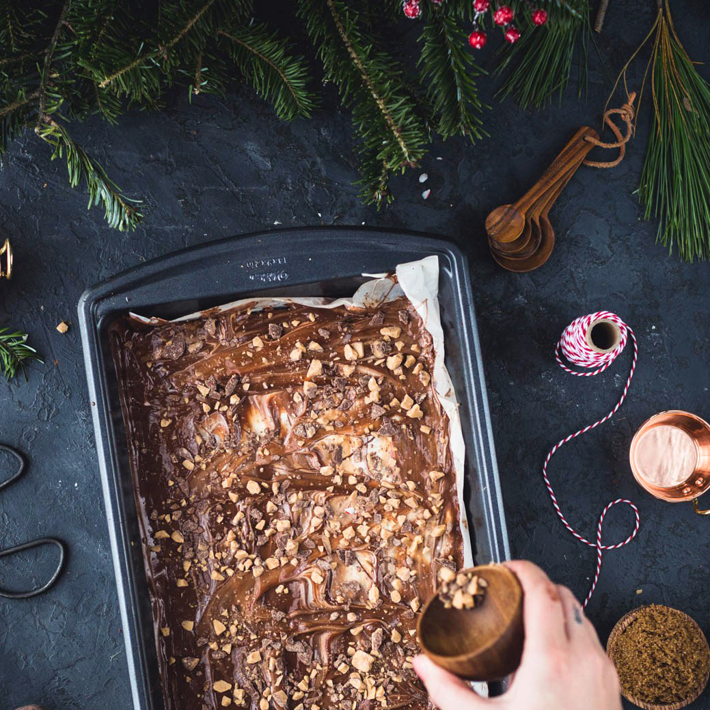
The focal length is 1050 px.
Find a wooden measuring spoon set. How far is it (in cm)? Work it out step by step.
Position in the image: (531, 210)
Opposite edges: (496, 261), (634, 94)
Apparent size = √((634 - 496)² + (261 - 94)²) = 217 px
Physical size ≈ 14.6 cm
Depth = focal length × physical size / apparent size = 1050 × 14.6 / 217 = 70.6 cm
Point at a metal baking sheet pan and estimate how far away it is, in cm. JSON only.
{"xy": [485, 520], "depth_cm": 65.8}
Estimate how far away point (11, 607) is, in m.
0.713
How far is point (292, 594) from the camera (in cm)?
69.0
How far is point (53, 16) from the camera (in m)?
0.639
